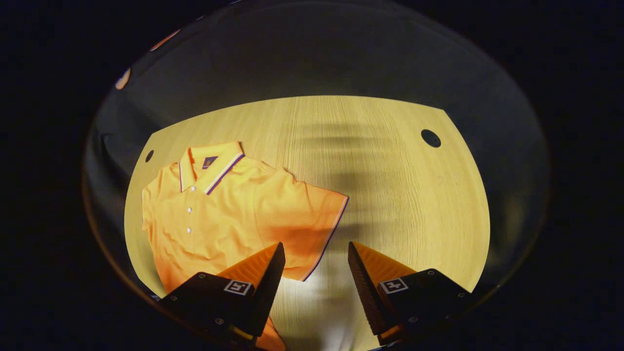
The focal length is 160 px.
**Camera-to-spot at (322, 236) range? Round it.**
The camera is 19 centimeters from the spot at (322, 236).

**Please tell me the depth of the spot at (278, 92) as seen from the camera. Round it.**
Close to 31 centimeters.

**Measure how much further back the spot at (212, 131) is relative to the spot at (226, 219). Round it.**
Just about 10 centimeters.

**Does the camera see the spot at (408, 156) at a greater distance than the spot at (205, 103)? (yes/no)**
No.

